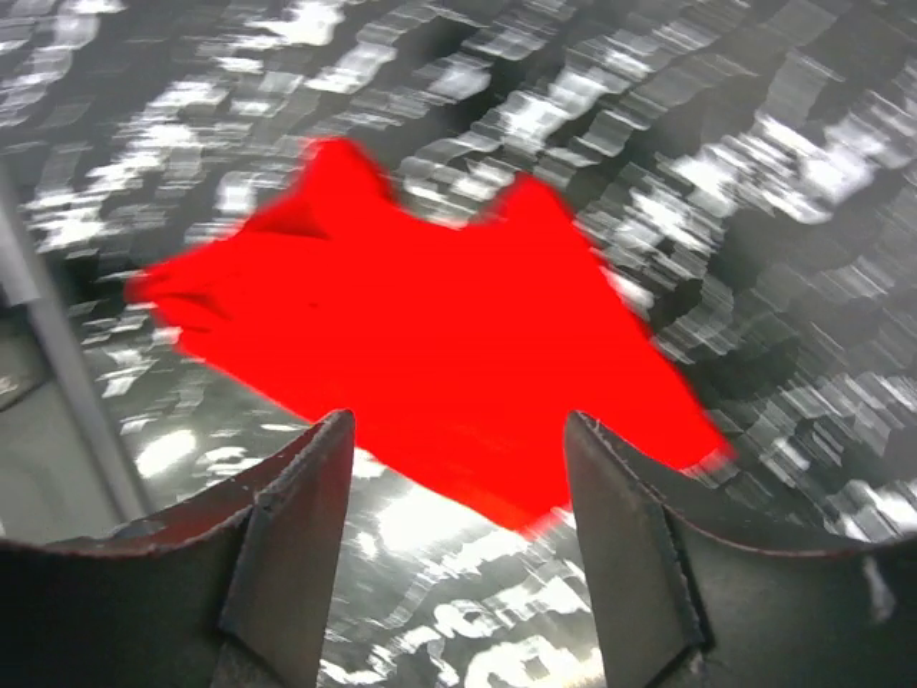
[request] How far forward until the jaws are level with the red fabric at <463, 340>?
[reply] 6.4 in
